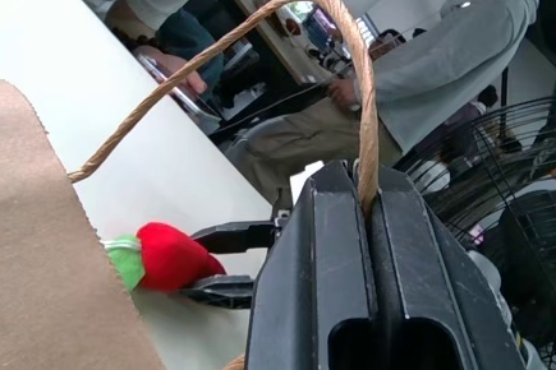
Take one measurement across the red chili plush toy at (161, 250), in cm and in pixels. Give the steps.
Actual size: about 4.8 cm
Endpoints: (152, 222), (176, 290)
Apparent size = sqrt((176 - 152)^2 + (290 - 222)^2) = 72 px
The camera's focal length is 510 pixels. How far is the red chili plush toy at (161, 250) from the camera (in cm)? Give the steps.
Distance = focal length * actual size / apparent size = 510 * 4.8 / 72 = 34.0 cm
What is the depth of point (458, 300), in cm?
6.4
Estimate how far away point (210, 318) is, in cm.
38.1
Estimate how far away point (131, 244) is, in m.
0.33
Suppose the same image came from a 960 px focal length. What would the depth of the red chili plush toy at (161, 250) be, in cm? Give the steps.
Distance = focal length * actual size / apparent size = 960 * 4.8 / 72 = 64.0 cm
